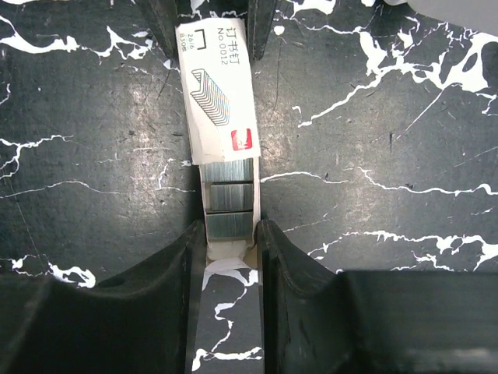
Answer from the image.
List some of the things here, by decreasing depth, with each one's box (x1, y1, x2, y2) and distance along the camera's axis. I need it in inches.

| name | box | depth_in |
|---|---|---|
| silver staple strip | [206, 212, 253, 240] | 5.8 |
| silver staple strip | [209, 183, 254, 211] | 5.7 |
| silver staple strip | [200, 158, 254, 183] | 5.5 |

